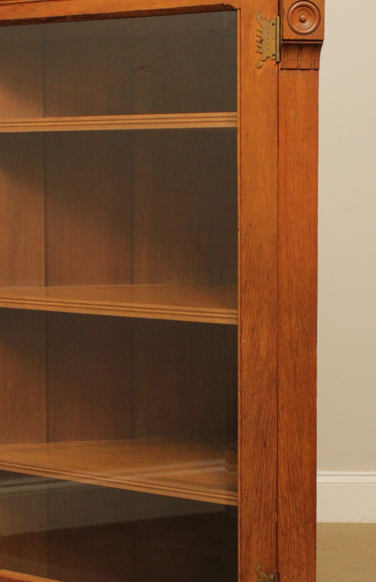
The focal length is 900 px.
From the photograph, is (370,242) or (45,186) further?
(370,242)

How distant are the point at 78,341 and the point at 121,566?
1.15 feet

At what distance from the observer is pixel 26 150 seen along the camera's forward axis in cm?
138

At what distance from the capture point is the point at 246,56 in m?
1.21

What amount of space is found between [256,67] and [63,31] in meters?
0.31

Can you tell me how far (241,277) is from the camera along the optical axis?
48.6 inches

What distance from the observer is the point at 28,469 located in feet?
4.64

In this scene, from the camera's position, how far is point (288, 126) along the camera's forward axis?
1198mm

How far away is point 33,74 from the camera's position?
1.34 m

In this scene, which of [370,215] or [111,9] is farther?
[370,215]

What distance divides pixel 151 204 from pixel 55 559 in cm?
57

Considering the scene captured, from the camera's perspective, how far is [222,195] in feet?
4.12

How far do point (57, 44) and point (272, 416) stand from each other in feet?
2.05

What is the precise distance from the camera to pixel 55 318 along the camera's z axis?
1399 mm

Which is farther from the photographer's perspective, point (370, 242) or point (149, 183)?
point (370, 242)

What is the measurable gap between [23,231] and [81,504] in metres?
0.44

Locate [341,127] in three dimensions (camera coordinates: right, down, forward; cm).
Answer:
(37, -40, 222)

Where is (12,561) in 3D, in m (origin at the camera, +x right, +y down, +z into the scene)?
(-0.28, 0.43, 1.40)

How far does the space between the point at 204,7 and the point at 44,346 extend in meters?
0.57

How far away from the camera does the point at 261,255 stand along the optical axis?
1.22 meters

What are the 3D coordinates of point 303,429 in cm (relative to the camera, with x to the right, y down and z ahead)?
(16, 19, 123)
